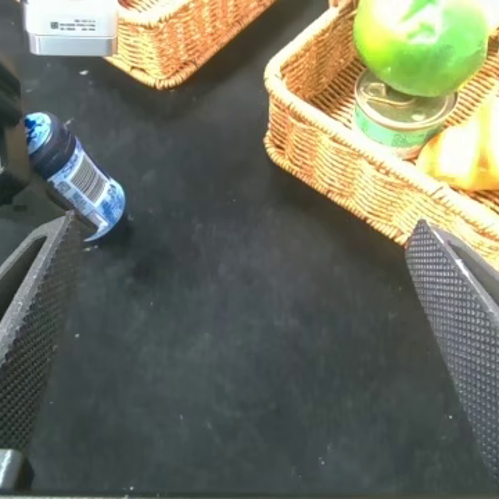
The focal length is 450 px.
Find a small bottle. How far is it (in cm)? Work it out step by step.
Location: (64, 165)
Endpoints: (30, 115), (114, 227)
Apparent size = √((114 − 30)² + (227 − 115)²) = 140 px
Physical size ≈ 8.4 cm
Depth = focal length × physical size / apparent size = 450 × 8.4 / 140 = 27.0 cm
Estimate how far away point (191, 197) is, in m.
0.331
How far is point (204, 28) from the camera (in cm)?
36.8
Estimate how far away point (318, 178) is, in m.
0.312
